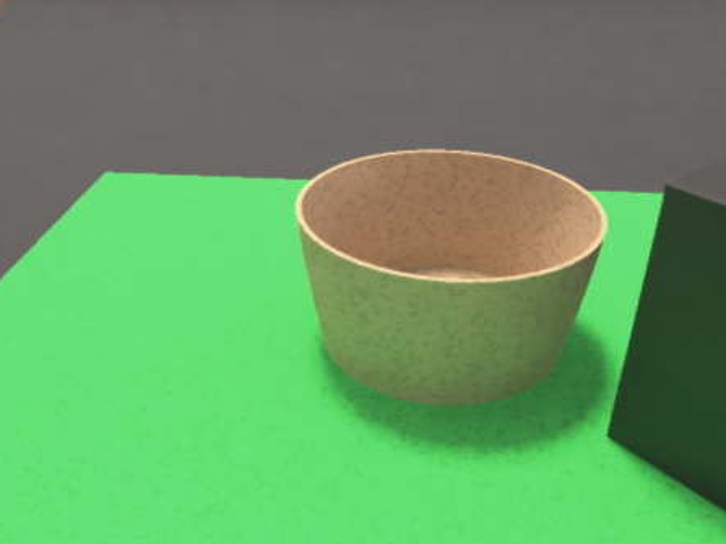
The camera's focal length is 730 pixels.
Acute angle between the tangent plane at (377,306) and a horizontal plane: 83°
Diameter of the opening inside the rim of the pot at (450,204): 108 mm
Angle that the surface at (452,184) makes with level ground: 83°
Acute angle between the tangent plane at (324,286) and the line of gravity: 8°
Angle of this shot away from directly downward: 60°
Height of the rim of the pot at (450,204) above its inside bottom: 53 mm
